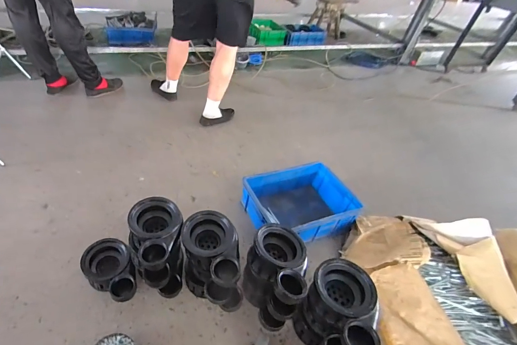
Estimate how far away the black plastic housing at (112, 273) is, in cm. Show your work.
Opposite edges: (115, 238), (115, 301)
True span ≈ 19.9 cm
Apparent span = 301 - 238 = 63 px
Focal length ≈ 280 px
Distance = focal length * true span / apparent span = 280 * 19.9 / 63 = 88.4 cm
